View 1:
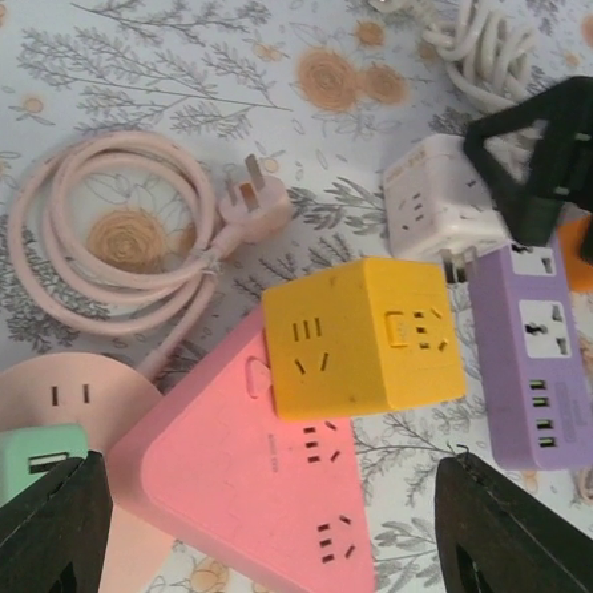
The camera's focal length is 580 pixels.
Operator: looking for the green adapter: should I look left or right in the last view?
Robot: left
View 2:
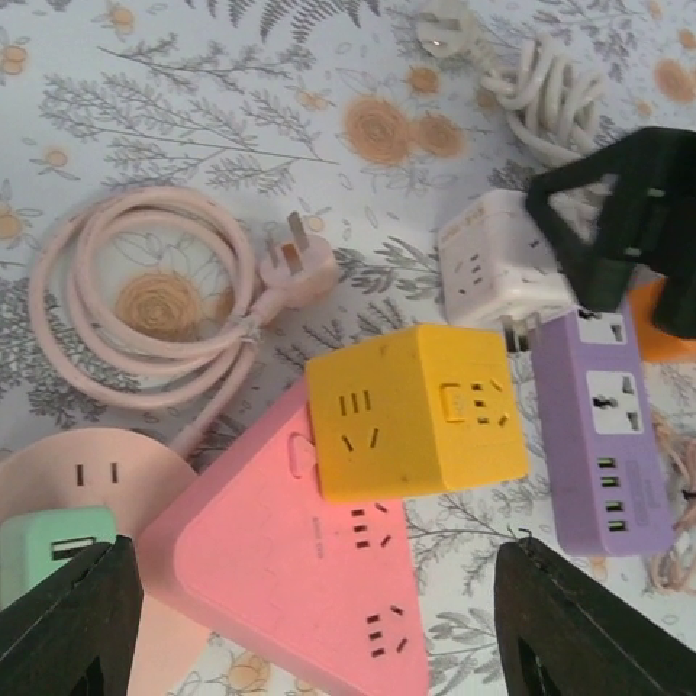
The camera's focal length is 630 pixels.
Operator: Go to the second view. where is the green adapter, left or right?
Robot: left
